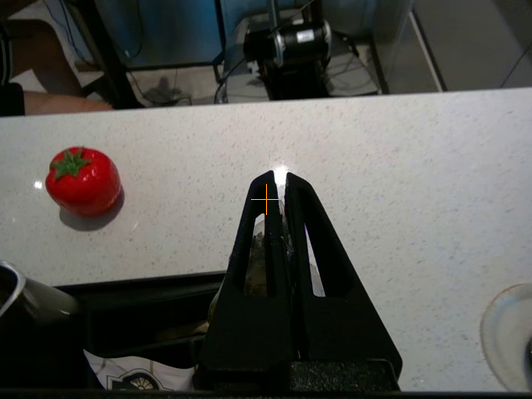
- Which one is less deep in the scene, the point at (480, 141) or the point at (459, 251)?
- That's the point at (459, 251).
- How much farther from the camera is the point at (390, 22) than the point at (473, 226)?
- Close to 1099 mm.
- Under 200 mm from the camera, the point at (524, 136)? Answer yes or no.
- no
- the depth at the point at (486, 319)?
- It's roughly 354 mm from the lens.
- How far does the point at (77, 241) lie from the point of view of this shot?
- It's about 412 mm away.
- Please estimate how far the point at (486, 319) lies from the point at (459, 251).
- The distance is about 70 mm.
